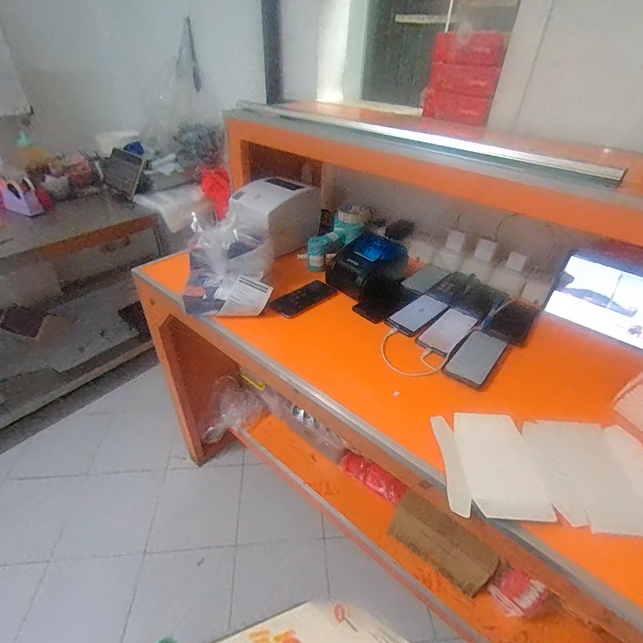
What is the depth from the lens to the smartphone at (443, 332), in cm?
79.1
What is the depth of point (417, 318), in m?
0.832
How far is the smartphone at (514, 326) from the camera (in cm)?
81.2
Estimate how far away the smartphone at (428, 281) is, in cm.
97.2
